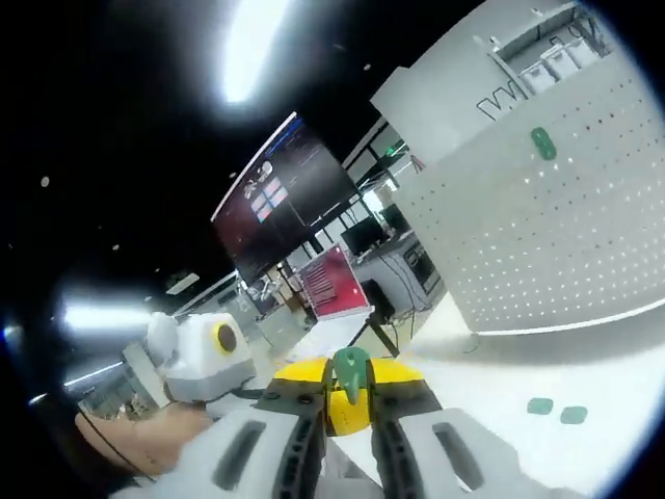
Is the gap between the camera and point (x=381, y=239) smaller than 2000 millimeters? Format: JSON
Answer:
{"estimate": false}
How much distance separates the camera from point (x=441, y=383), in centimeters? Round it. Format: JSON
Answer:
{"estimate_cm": 37}
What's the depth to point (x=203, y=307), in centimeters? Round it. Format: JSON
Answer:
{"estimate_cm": 524}
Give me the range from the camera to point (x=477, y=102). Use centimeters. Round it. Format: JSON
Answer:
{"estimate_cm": 174}
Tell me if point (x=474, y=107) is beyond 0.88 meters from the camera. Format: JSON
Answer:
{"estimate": true}
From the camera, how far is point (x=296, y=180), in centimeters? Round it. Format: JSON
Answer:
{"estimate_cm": 63}
